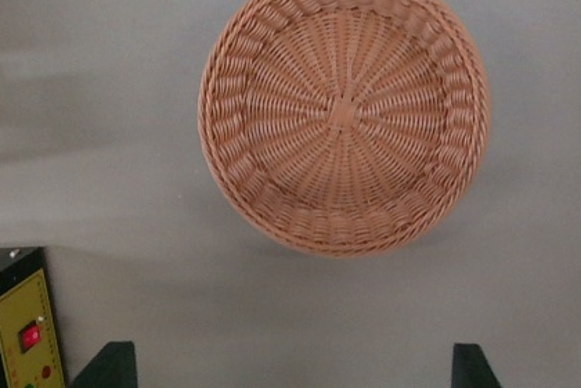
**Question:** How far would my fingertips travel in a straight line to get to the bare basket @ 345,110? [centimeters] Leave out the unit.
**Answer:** 43.7

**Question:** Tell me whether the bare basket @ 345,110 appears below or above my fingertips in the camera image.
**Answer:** above

